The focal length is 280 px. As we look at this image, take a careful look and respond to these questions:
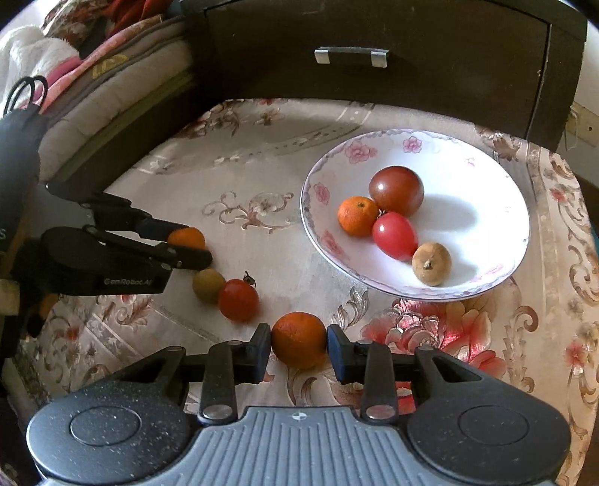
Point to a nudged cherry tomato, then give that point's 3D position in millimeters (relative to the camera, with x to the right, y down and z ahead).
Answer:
(239, 300), at (-42, 25, 187)

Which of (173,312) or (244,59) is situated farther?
(244,59)

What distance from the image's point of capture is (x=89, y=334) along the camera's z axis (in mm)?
210

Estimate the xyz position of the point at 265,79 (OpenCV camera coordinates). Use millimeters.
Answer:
(-53, -279, 350)

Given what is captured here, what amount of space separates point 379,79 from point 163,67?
13.47 inches

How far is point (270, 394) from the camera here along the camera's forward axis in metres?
0.165

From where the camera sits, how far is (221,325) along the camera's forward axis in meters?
0.200

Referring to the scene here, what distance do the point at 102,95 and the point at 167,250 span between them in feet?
1.018

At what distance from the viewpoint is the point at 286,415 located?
54 millimetres

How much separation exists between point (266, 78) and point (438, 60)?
248mm

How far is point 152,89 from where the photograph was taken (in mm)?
343

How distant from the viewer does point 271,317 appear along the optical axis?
0.644 ft

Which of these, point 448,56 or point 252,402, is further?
point 448,56

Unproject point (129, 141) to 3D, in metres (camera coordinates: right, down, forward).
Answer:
(-0.267, -0.192, 0.343)

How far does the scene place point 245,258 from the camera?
0.756 ft

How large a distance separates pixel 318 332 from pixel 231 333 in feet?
0.259

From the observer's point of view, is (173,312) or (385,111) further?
(385,111)

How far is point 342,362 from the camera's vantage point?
0.325ft

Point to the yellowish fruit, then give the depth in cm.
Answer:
(208, 285), 20.3 cm
